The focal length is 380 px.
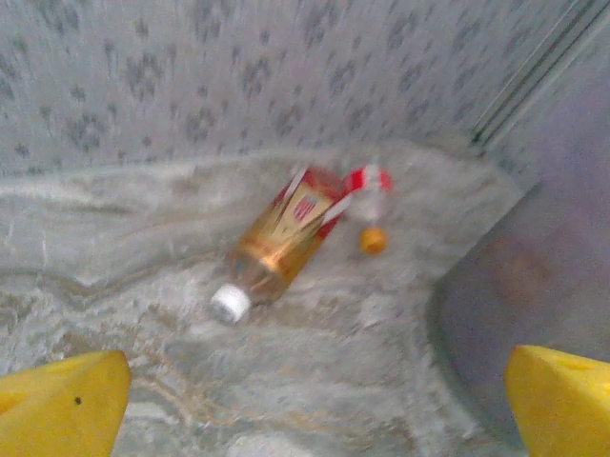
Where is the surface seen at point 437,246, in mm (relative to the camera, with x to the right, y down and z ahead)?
(167, 22, 486)

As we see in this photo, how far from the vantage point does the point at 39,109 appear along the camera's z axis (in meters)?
0.339

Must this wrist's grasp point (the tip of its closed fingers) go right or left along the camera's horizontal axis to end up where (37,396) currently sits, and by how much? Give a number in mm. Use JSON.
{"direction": "left", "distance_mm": 51}

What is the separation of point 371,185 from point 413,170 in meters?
0.169

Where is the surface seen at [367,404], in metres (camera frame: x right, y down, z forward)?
(0.053, 0.160, 0.339)

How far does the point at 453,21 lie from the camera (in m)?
0.468

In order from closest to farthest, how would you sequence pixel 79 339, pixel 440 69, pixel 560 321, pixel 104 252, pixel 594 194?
pixel 594 194 < pixel 560 321 < pixel 79 339 < pixel 104 252 < pixel 440 69

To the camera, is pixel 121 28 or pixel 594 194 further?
pixel 121 28

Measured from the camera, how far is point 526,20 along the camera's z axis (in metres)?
0.525

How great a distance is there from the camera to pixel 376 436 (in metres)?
0.325

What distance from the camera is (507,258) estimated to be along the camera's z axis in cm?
31.4

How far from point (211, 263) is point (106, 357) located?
0.962 ft

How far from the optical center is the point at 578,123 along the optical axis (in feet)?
0.874

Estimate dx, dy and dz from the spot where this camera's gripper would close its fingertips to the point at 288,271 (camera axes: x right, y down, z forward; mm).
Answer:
(-20, 3, 242)

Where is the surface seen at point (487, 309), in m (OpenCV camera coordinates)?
(0.158, 0.072, 0.330)

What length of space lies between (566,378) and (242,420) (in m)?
0.282

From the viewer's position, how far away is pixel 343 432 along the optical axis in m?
0.319

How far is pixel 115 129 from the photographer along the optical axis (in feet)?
1.276

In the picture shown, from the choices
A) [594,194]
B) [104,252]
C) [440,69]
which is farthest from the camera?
[440,69]

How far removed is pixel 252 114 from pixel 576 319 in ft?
1.247

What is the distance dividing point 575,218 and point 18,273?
1.405 feet

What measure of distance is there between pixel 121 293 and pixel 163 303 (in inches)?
1.45

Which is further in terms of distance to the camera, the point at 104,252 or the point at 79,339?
the point at 104,252

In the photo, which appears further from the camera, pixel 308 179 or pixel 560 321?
pixel 308 179

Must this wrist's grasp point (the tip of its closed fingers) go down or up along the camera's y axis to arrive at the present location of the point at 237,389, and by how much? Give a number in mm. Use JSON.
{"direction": "down", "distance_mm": 101}

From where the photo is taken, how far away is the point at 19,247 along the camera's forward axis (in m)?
0.326

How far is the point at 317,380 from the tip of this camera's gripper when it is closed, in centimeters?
26.7
